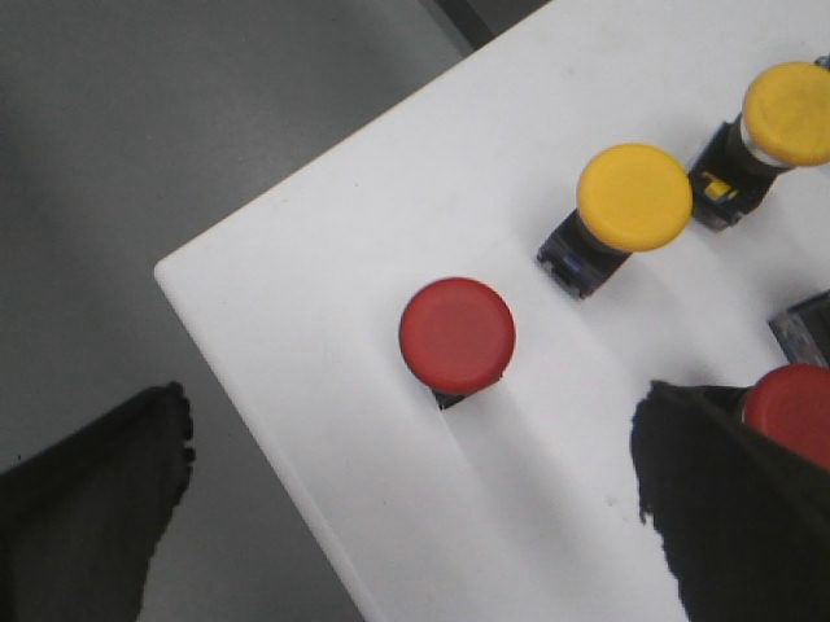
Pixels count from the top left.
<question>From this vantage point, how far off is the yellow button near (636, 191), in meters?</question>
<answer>In this image, the depth of the yellow button near (636, 191) is roughly 0.215 meters.</answer>
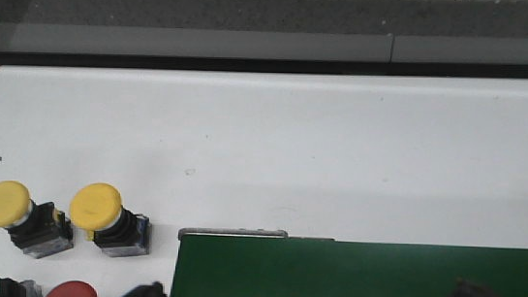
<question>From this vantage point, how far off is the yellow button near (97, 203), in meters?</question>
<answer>In this image, the depth of the yellow button near (97, 203) is roughly 0.346 meters.</answer>
